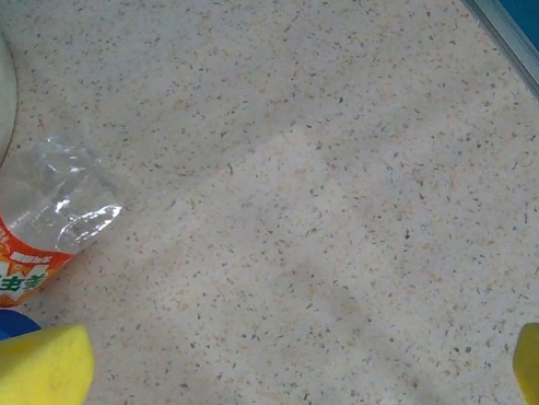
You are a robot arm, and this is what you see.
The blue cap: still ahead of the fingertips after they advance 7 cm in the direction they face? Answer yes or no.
yes
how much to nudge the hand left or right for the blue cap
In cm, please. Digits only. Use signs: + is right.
-14.9
